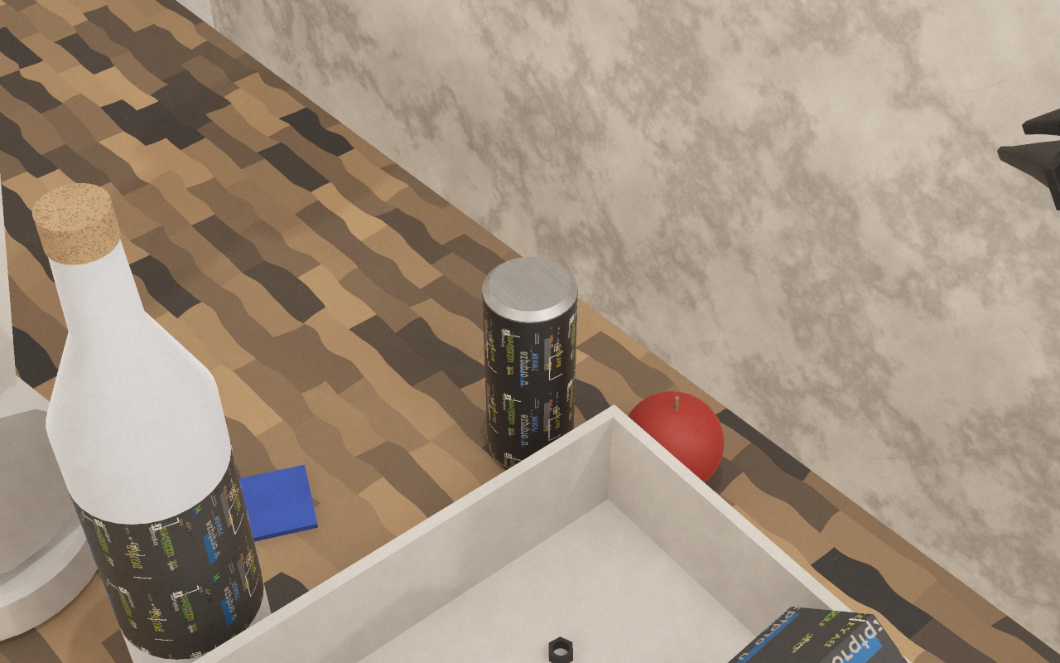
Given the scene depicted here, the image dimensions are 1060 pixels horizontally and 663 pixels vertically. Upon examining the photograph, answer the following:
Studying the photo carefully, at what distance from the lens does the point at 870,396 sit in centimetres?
105.8

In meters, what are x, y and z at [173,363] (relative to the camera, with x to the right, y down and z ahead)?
(-0.154, 0.014, 0.581)

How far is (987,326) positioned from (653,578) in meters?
0.332

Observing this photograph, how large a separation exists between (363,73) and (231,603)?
873 millimetres

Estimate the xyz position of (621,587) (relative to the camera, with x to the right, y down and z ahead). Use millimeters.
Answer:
(51, 143, 754)

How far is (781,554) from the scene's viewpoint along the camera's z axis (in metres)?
0.682

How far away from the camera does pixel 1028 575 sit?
1017mm

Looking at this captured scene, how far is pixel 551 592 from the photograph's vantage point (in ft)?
2.467

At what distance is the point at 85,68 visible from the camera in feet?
3.731

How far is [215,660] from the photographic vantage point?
0.638 meters

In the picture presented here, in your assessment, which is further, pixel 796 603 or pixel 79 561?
pixel 79 561

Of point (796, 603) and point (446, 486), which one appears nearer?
point (796, 603)

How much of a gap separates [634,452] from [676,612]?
0.299ft

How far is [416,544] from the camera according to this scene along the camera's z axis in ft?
2.274

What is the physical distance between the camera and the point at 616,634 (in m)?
0.732

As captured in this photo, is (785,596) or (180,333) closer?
(785,596)

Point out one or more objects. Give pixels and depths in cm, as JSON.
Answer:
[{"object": "can", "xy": [528, 355], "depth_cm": 74.3}, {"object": "bottle", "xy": [144, 449], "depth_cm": 57.6}]

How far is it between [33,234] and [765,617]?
59.8 cm
